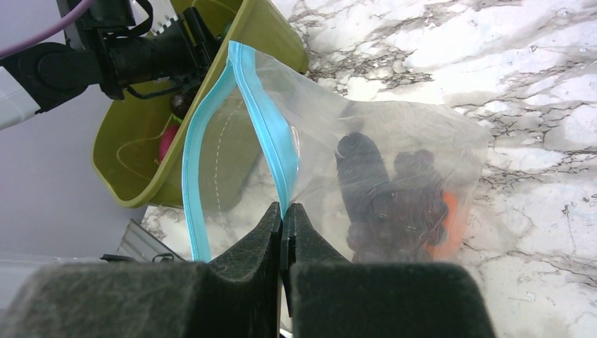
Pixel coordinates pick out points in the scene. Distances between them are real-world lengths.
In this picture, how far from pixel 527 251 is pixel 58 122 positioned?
76.5 cm

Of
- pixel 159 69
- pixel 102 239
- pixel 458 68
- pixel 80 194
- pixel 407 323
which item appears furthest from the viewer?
pixel 102 239

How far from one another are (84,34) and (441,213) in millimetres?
424

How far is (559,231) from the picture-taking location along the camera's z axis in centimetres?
27.3

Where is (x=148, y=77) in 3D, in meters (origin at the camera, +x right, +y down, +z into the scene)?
(-0.201, -0.124, 0.401)

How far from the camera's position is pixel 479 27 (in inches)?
14.59

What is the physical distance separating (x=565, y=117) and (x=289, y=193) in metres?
0.32

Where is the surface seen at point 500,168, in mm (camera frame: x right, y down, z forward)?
(208, -3, 314)

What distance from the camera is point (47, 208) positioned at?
1.966 feet

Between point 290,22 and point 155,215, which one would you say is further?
point 155,215

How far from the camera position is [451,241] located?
1.016ft

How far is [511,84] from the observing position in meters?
0.33

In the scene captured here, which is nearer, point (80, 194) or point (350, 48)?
point (350, 48)

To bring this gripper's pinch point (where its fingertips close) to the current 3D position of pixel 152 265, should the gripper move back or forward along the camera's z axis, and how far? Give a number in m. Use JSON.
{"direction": "back", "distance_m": 0.115}

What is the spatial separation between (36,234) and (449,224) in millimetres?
735

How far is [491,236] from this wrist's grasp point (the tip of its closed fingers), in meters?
0.25

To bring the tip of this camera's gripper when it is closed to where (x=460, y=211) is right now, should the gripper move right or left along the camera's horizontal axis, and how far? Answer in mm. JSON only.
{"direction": "right", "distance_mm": 172}

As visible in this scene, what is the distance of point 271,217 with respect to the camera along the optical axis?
0.394 ft

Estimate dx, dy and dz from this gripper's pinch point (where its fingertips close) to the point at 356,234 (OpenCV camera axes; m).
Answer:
(0.057, 0.039, 0.124)

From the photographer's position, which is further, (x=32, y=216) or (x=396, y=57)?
(x=32, y=216)

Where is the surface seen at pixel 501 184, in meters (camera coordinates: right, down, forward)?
(0.206, 0.013, 0.310)

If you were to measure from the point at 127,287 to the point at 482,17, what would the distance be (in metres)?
0.46

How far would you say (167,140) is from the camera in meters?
0.60

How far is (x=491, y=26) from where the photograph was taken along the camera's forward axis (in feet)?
1.19

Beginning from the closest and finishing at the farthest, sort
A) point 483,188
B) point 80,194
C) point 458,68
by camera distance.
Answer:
point 483,188 → point 458,68 → point 80,194

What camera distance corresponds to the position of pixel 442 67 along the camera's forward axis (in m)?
0.38

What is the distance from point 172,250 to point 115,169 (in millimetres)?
190
